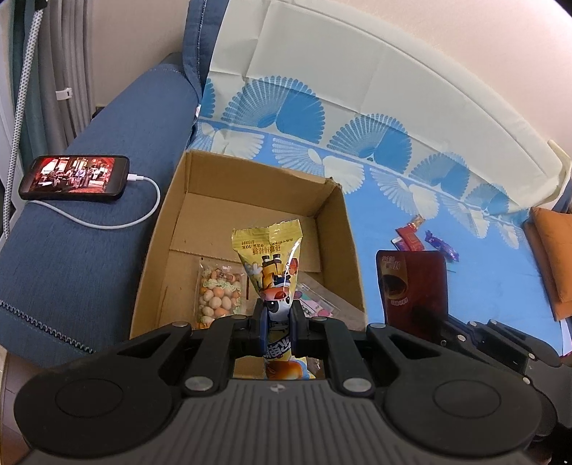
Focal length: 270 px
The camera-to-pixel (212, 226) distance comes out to 45.4 cm.
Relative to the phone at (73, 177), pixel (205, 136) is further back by 37.4 cm.
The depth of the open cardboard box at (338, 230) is 44.5 cm.
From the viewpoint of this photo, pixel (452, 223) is 74.8 cm away.
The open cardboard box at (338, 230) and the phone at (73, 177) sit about 40.7 cm from each other.
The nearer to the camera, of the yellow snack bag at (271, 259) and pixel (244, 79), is the yellow snack bag at (271, 259).
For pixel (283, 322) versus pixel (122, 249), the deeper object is pixel (122, 249).
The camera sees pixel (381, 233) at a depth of 61.9 cm.
